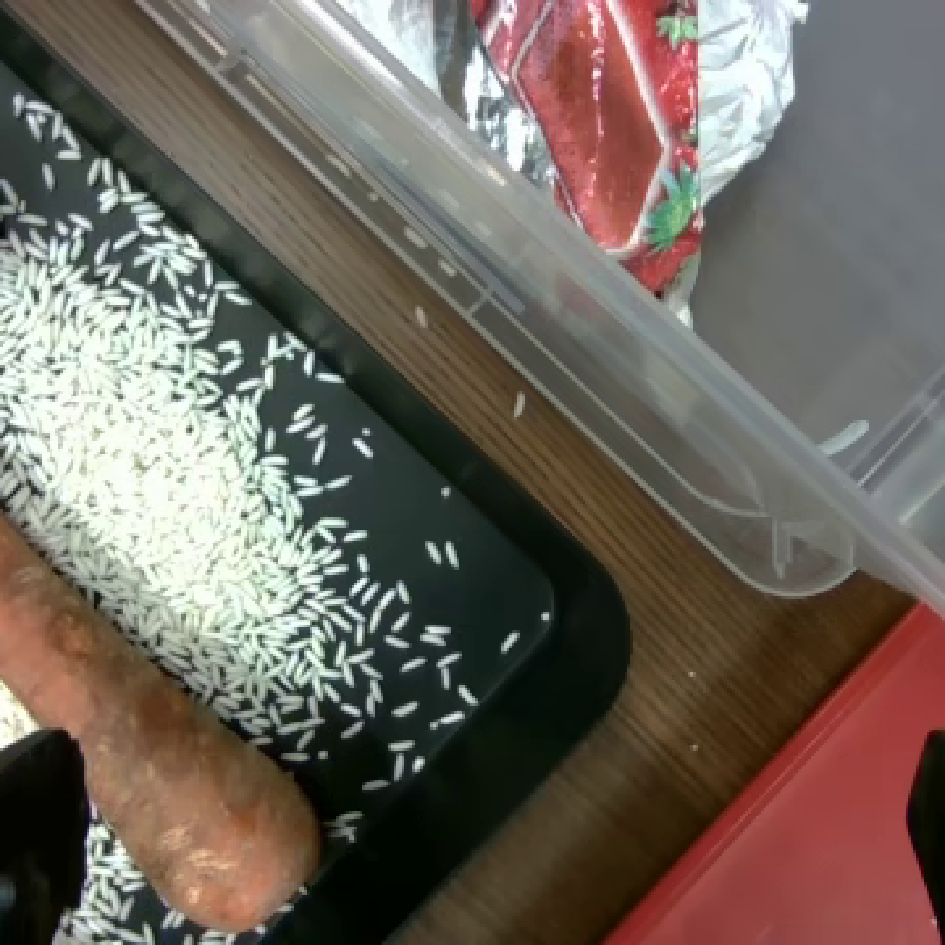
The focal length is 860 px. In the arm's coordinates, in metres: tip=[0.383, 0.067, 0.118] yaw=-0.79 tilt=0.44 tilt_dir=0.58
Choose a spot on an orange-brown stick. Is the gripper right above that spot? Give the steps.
Orange-brown stick: at (61, 660)
Spot straight below the gripper: (456, 593)
Error right in the image ≈ -0.089 m
Error up in the image ≈ -0.010 m
Image right, in the arm's axes = (cos(yaw), sin(yaw)) = (cos(-0.79), sin(-0.79)) = (0.704, -0.710)
Image up, in the arm's axes = (-sin(yaw), cos(yaw)) = (0.710, 0.704)
Move = error right × image right + error up × image up = -0.089 × (0.704, -0.710) + (-0.010) × (0.710, 0.704) = (-0.070, 0.056) m
Goal = tip + move = (0.383, 0.067) + (-0.070, 0.056) = (0.313, 0.123) m
Distance to move = √((-0.070)² + 0.056²) = 0.090 m
Lined up (within 0.02 m)? 0.090 ≥ 0.02, so no
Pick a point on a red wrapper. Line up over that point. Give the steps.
Red wrapper: at (584, 108)
Spot straight below the gripper: (456, 593)
Error right in the image ≈ 0.026 m
Error up in the image ≈ 0.111 m
Image right, in the arm's axes = (cos(yaw), sin(yaw)) = (cos(-0.79), sin(-0.79)) = (0.704, -0.710)
Image up, in the arm's axes = (-sin(yaw), cos(yaw)) = (0.710, 0.704)
Move = error right × image right + error up × image up = 0.026 × (0.704, -0.710) + 0.111 × (0.710, 0.704) = (0.097, 0.060) m
Goal = tip + move = (0.383, 0.067) + (0.097, 0.060) = (0.480, 0.127) m
Distance to move = √(0.097² + 0.060²) = 0.114 m
Lined up before the move (within 0.02 m)? 0.114 ≥ 0.02, so no
